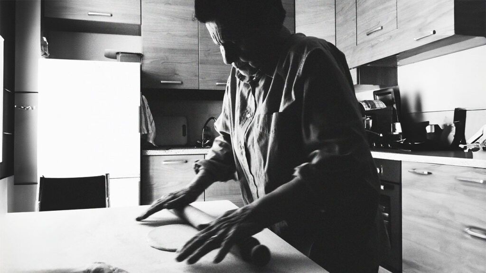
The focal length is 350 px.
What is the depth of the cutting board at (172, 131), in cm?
320.1
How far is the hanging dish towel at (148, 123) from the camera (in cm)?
274.4
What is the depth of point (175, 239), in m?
0.762
